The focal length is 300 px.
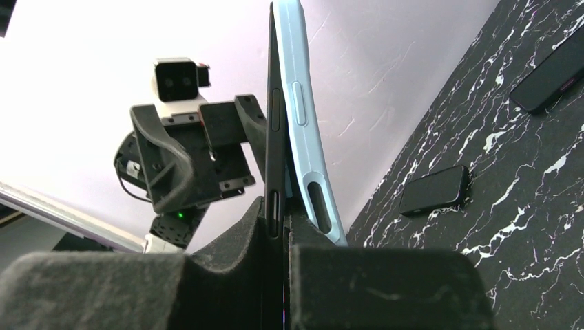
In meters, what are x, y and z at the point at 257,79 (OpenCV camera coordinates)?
(-0.083, -0.213, 0.716)

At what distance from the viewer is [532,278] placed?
0.33 meters

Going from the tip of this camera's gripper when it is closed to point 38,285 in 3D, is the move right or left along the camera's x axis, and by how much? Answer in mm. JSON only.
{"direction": "left", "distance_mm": 19}

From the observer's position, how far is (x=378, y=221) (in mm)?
680

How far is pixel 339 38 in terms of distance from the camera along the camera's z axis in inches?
27.76

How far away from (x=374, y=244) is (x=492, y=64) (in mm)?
432

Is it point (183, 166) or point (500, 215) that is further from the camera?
point (500, 215)

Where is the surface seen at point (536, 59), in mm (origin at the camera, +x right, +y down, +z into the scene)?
(397, -177, 481)

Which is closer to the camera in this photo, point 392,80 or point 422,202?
point 422,202

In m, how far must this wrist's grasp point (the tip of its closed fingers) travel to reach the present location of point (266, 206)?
0.03

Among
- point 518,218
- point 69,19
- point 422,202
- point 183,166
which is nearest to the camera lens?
point 183,166

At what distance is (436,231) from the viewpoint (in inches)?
19.48

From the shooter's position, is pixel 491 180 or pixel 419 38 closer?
pixel 491 180

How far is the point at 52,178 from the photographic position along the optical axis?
0.75 meters

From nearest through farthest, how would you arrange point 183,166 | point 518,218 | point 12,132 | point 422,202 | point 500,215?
1. point 183,166
2. point 518,218
3. point 500,215
4. point 422,202
5. point 12,132

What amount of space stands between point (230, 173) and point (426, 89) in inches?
24.75

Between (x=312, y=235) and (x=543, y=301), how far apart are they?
351 mm

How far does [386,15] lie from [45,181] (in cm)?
93.9

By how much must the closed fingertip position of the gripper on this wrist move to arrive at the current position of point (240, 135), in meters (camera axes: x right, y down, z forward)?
(-0.046, -0.052, 0.160)

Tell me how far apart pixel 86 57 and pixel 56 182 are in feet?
1.07

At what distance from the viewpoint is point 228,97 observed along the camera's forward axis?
2.371 ft

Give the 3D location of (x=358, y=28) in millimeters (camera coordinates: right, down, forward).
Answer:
(156, -331, 702)

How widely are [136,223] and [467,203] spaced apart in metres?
0.77

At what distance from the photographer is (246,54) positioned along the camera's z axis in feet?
2.30

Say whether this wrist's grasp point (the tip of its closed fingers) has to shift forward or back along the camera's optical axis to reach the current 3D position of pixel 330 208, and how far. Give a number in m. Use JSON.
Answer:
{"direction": "back", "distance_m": 0.037}

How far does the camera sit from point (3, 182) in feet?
2.45

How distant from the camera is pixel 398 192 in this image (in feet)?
2.17
